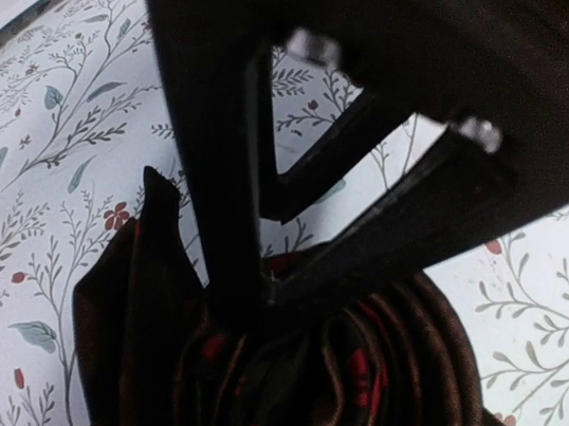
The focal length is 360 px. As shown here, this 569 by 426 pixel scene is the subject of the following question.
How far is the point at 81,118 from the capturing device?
0.619ft

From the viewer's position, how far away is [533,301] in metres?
0.123

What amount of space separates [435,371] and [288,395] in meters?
0.037

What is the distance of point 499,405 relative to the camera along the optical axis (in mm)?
106

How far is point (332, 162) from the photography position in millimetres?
107

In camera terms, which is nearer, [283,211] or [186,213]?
[283,211]

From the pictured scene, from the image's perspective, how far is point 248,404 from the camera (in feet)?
0.253

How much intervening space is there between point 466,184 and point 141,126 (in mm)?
173

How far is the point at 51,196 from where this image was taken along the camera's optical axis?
164 mm

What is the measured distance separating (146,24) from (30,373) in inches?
9.36

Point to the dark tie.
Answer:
[406, 374]

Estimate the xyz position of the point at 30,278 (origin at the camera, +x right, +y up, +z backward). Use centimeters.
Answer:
(-12.3, -3.2, -14.3)

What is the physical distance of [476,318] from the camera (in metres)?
0.123

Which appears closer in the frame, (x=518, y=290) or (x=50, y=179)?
(x=518, y=290)

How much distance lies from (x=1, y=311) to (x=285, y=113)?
6.91 inches

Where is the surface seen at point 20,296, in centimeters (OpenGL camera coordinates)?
(-12.7, -4.1, -13.9)

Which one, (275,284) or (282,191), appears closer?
(275,284)

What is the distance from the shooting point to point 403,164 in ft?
0.519
